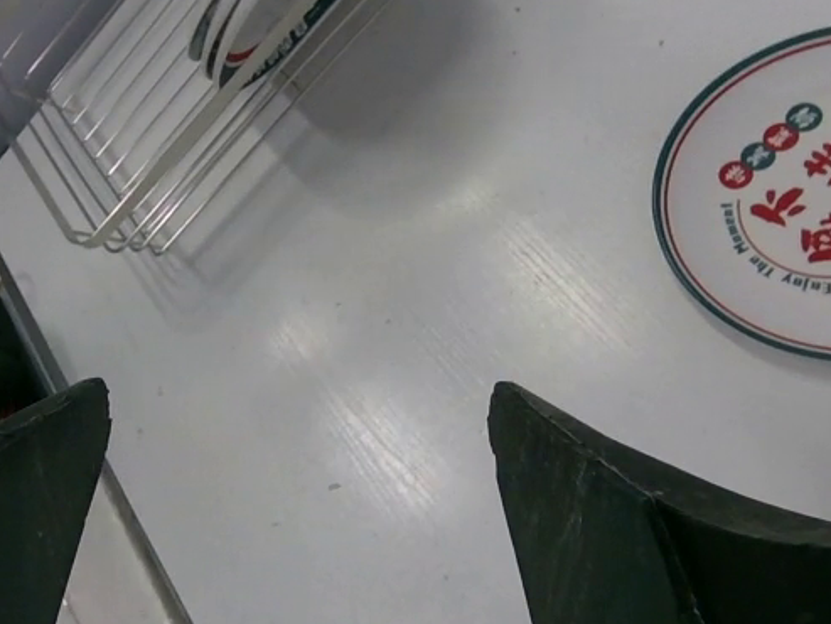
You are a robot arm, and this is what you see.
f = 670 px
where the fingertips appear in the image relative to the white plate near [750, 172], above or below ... below
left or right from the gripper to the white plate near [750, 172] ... right
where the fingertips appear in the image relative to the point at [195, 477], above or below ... above
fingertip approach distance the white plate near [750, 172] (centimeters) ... 24.7
